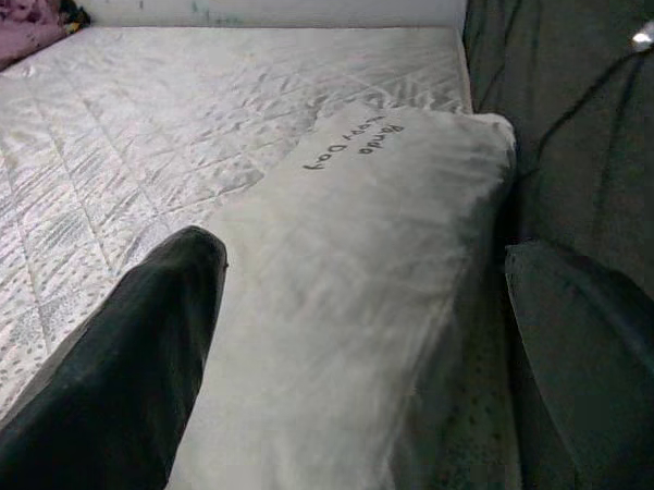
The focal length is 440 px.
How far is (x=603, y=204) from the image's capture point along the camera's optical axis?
27.7 centimetres

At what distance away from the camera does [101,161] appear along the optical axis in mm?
838

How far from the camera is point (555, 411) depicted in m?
0.08

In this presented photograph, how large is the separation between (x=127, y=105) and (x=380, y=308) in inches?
35.97

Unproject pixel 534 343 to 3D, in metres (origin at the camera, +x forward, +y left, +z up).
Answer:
(0.092, -0.043, -0.020)

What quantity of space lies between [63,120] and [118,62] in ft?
1.10

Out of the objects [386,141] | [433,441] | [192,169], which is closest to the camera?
[433,441]

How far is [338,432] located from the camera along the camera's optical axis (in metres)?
0.28

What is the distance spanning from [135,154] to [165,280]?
86.8 cm

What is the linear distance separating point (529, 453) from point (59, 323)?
0.54 m

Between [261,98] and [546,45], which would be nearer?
[546,45]

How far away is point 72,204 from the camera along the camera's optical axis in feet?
2.44

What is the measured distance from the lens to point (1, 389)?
19.53 inches

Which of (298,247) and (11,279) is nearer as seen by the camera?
(298,247)

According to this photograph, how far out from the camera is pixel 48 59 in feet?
4.19

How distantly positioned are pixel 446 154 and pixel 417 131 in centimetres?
5.3

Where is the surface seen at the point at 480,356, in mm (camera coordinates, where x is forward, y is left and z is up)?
(479, -165, -120)

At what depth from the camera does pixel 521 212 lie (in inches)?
18.57

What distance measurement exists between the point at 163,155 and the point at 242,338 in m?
0.61

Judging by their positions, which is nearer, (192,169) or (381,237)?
(381,237)

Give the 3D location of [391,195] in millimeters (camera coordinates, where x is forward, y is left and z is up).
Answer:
(438, -64, 49)

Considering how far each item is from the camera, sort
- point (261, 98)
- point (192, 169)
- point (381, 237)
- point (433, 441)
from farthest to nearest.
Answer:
point (261, 98), point (192, 169), point (381, 237), point (433, 441)

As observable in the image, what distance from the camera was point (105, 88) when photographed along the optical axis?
3.591 feet
